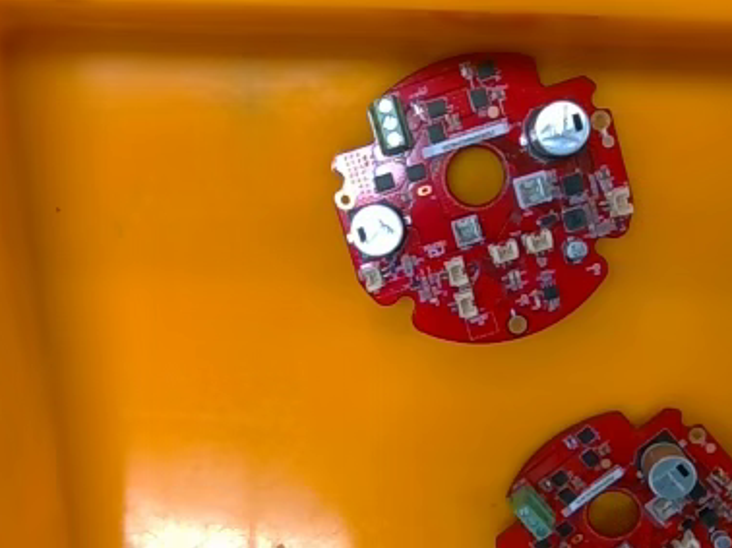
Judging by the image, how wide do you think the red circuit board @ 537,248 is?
0.091 meters.
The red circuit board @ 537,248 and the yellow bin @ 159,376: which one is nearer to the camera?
The red circuit board.
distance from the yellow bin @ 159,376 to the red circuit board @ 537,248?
0.142 meters.
